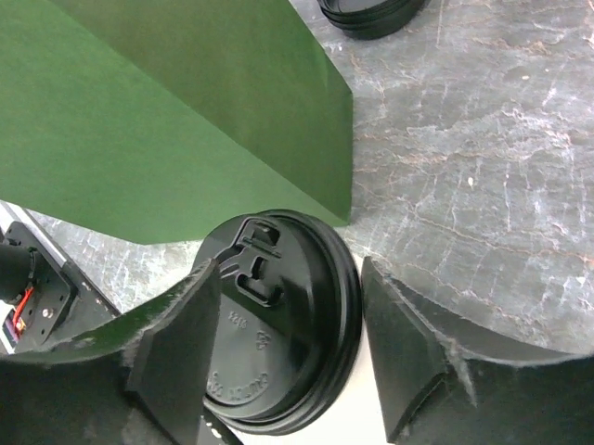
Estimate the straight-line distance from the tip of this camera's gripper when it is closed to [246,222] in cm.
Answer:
2.6

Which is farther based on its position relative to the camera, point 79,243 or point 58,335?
point 79,243

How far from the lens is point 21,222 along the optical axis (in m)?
0.53

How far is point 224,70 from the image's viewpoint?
17.4 cm

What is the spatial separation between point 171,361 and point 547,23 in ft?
0.97

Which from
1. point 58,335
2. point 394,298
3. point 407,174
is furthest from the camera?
point 58,335

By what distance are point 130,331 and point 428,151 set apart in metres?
0.23

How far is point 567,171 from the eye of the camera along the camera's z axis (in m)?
0.22

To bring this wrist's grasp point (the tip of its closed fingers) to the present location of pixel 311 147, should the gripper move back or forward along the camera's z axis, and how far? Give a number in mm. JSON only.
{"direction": "forward", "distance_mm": 90}

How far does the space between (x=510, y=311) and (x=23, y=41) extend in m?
0.25

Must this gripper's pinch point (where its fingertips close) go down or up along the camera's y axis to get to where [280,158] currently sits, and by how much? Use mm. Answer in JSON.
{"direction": "up", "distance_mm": 50}

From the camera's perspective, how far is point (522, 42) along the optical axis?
0.26 metres

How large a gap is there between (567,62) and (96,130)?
266 millimetres

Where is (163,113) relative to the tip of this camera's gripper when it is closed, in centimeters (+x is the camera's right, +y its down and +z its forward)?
(-5.1, -6.1, 1.2)

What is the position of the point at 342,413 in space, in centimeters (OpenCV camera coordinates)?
(2.8, 11.8, 24.7)

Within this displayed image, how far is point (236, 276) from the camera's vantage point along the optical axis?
0.15m

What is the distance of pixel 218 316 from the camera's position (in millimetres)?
153

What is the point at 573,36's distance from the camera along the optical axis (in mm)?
244

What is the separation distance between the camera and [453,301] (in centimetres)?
23.4

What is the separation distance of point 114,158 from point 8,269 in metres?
0.33

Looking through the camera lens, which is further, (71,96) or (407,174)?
(407,174)

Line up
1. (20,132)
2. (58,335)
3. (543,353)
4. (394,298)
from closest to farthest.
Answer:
(543,353) < (394,298) < (20,132) < (58,335)

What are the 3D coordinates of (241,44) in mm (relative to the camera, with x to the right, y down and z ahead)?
(-26, -84, 188)

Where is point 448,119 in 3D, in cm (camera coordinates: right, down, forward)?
(10.2, -6.9, 26.9)

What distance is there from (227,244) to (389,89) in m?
0.20

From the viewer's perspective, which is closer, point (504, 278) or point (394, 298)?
point (394, 298)

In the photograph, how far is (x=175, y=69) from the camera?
0.15 meters
